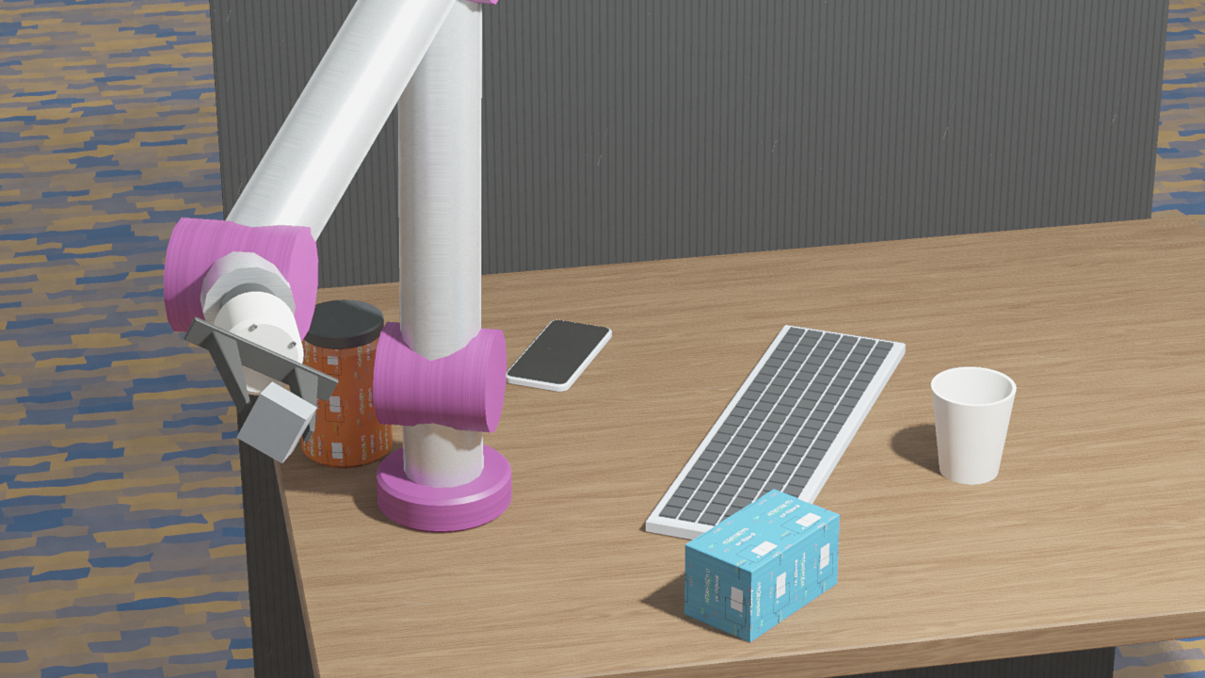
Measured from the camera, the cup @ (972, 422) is 2.81 meters away.
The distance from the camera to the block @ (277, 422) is 2.20 meters.
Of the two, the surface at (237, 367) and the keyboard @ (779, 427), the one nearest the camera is the surface at (237, 367).
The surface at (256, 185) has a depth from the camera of 2.49 meters.
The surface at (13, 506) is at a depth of 4.33 meters.
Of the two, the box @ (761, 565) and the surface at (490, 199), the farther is the surface at (490, 199).
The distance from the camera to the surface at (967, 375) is 2.87 meters.
